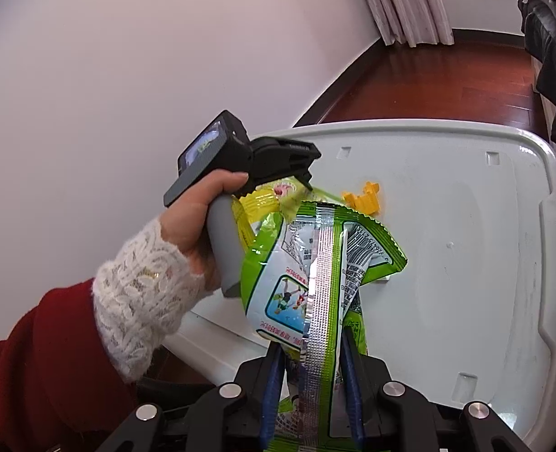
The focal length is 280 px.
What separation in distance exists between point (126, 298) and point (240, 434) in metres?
0.138

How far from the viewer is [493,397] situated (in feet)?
0.476

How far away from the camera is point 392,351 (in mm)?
222

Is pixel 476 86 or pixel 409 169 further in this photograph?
pixel 476 86

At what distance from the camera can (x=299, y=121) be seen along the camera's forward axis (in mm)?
1163

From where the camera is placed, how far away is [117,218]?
709 mm

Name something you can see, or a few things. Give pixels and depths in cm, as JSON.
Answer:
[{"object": "green snack wrapper", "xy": [315, 282], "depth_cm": 10.3}, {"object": "lid", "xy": [470, 250], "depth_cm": 23.8}]

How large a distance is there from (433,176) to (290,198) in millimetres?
188

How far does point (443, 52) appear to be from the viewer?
124.6 centimetres

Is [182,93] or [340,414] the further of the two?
[182,93]

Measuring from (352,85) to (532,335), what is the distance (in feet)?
4.935

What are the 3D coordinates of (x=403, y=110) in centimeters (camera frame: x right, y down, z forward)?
(51.1, -51.4, 103.7)

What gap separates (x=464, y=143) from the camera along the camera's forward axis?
322mm

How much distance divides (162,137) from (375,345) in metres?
0.791

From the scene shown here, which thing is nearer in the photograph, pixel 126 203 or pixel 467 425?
pixel 467 425

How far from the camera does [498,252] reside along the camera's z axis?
0.718ft

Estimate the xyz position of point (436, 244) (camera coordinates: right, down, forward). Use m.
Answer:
(0.168, 0.015, 0.264)

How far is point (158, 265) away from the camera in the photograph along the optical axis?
0.561ft
